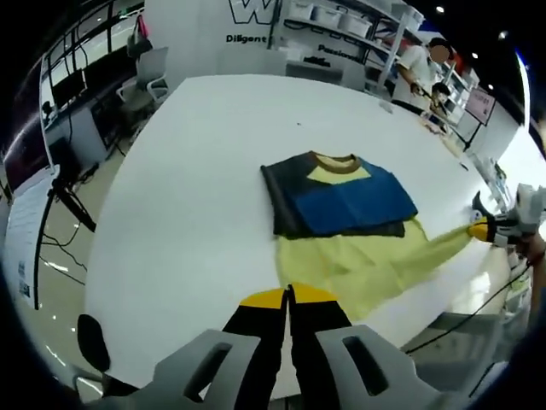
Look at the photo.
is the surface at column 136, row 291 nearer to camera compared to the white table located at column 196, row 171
Yes.

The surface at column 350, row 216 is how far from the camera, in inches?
12.2 inches or so.

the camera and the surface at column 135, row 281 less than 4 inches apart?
No.

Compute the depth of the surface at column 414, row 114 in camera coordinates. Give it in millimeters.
The surface at column 414, row 114 sits about 1046 millimeters away.

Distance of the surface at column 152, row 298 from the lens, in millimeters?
The camera is 187 millimeters from the surface at column 152, row 298.

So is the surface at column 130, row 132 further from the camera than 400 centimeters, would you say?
No.

